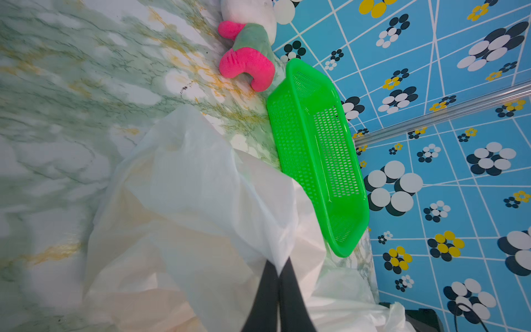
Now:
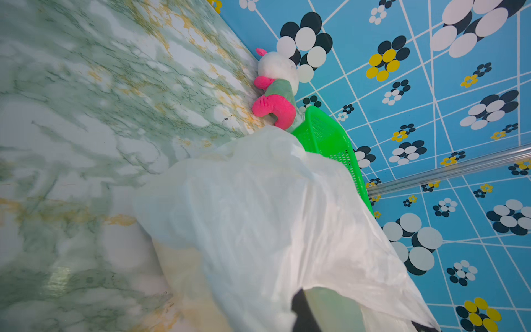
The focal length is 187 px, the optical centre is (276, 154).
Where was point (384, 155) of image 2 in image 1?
[373, 104]
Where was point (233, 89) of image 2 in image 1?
[190, 43]
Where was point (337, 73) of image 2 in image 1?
[324, 9]
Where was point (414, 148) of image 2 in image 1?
[405, 96]
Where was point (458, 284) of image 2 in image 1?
[431, 221]
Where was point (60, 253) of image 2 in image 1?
out of view
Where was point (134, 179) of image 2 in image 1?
[61, 198]
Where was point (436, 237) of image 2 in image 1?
[417, 181]
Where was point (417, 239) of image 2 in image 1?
[399, 184]
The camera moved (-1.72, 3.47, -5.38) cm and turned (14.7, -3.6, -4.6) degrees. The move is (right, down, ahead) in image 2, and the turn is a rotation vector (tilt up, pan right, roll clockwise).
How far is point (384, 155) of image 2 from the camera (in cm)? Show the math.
Match in image 1: (373, 104)
Lens distortion: small
With the camera's turn undone = (373, 104) rotated by (-14.7, 3.6, 4.6) degrees = (387, 161)
Parallax in y = 161 - 155 = 6 px, too small to triangulate
Depth by eye ≈ 77.4 cm
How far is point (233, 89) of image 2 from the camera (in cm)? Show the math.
Match in image 1: (190, 43)
Lens distortion: small, but non-square pixels can throw off triangulation
Depth by eye ≈ 39.7 cm
